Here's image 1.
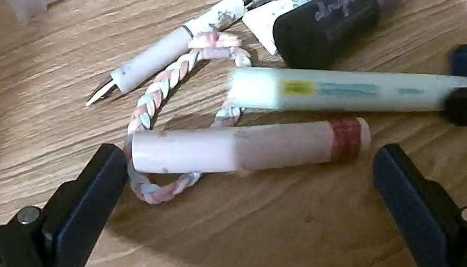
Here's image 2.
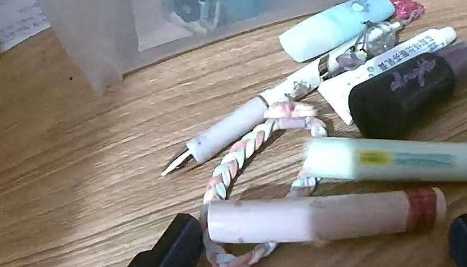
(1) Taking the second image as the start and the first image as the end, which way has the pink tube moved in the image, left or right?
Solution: left
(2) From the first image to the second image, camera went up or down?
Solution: up
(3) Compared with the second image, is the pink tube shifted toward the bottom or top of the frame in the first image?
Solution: top
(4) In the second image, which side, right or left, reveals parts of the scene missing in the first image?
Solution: left
